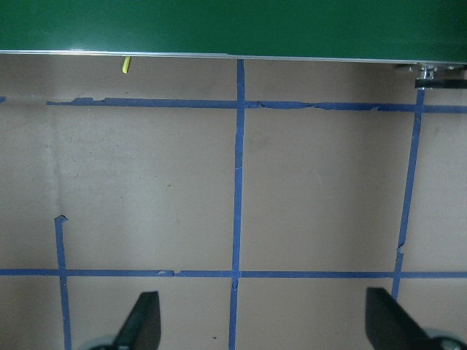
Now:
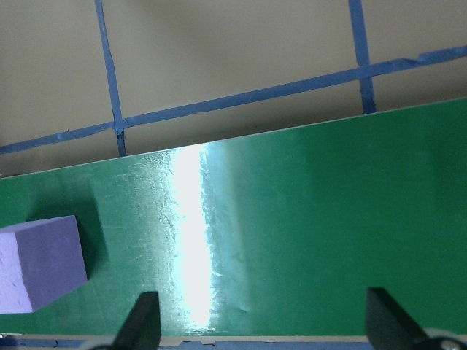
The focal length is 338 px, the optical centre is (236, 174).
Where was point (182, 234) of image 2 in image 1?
out of view
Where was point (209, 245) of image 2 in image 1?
out of view
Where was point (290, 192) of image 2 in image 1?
out of view
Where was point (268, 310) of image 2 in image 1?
[154, 37]
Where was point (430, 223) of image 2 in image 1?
out of view
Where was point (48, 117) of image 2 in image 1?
out of view
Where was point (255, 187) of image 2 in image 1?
out of view
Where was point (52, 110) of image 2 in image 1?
out of view
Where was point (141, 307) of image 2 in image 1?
on the gripper
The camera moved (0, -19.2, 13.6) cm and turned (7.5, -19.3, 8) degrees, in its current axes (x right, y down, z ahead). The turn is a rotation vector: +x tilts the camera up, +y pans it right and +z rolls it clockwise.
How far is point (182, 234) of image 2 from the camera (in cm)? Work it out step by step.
In image 1: out of view, so can't triangulate
Estimated depth ≈ 26.6 cm
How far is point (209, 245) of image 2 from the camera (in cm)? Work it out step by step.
In image 1: out of view, so can't triangulate
Estimated depth ≈ 26.0 cm
